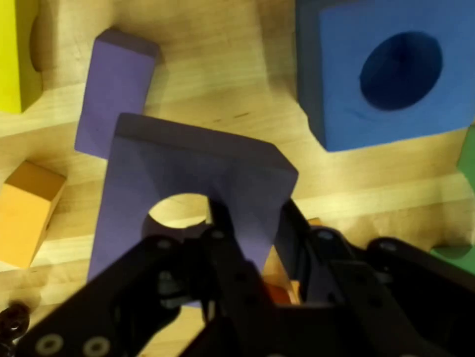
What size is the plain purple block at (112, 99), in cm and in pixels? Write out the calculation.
Real span ≈ 8.1 cm
Endpoints: (97, 155), (130, 34)
Apparent span = sqrt((130 - 97)^2 + (155 - 34)^2) = 125 px
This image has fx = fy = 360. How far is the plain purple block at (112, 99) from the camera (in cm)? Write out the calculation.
Depth = focal length * real span / apparent span = 360 * 8.1 / 125 = 23.3 cm
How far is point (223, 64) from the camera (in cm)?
25.0
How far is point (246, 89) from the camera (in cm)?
25.8
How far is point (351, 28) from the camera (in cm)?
16.5
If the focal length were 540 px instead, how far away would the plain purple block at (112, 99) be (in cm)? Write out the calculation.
Depth = focal length * real span / apparent span = 540 * 8.1 / 125 = 35.0 cm
